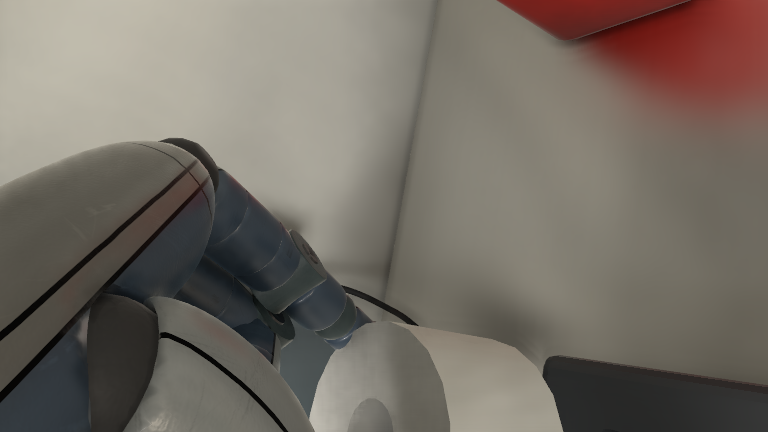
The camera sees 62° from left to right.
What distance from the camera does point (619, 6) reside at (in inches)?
14.36

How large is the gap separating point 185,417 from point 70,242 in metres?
0.026

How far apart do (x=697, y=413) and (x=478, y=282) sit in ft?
0.703

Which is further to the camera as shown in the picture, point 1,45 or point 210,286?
point 1,45

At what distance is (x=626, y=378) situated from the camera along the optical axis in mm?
244

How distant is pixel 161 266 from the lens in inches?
3.74

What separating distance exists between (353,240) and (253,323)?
0.340 m

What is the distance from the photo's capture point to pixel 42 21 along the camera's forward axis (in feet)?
1.233

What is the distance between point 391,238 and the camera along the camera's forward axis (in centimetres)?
51.6

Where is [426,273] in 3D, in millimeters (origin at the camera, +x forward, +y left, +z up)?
(473, -31, -42)

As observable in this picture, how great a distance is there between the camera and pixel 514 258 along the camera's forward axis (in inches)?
16.03

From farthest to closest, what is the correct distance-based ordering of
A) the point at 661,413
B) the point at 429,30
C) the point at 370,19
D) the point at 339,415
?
the point at 429,30
the point at 370,19
the point at 661,413
the point at 339,415

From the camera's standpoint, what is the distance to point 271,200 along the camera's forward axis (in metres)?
0.456

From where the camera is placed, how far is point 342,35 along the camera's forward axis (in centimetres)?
50.0

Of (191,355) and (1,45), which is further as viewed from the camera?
(1,45)

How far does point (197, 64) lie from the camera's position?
1.410 feet

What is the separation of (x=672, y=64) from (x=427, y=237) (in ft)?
0.680

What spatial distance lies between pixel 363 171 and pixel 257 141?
91 mm

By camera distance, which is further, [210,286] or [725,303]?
[725,303]

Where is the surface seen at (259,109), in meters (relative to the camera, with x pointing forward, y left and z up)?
(0.454, 0.088, 0.075)

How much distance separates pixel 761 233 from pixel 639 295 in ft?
0.214

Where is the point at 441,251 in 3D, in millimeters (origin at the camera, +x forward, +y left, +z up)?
(466, -42, -26)

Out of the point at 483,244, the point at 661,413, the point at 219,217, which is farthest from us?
the point at 483,244
